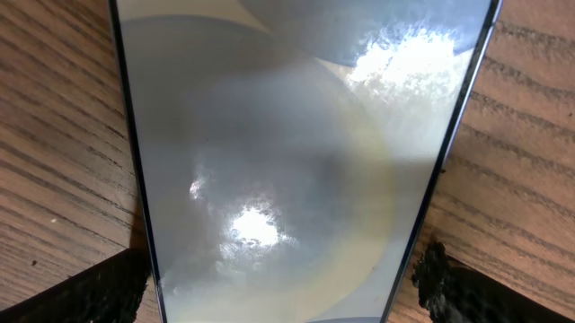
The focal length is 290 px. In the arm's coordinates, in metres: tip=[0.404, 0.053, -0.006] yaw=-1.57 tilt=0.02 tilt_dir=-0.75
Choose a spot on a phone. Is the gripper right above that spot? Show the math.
Phone: at (296, 95)
Spot straight below the gripper: (285, 265)
Offset right in the picture: about 0.003 m
Offset up in the picture: about 0.056 m
Picture right, in the arm's axes = (cos(yaw), sin(yaw)) = (cos(-1.57), sin(-1.57)) = (0.001, -1.000)
Picture up, in the arm's axes = (-sin(yaw), cos(yaw)) = (1.000, 0.001)
Move = offset right * picture right + offset up * picture up = 0.003 * (0.001, -1.000) + 0.056 * (1.000, 0.001) = (0.056, -0.003) m
Target = tip + move = (0.404, 0.053) + (0.056, -0.003) = (0.460, 0.050) m
Length of the move = sqrt(0.056^2 + (-0.003)^2) = 0.056 m
Lined up (within 0.02 m)? 0.056 >= 0.02, so no
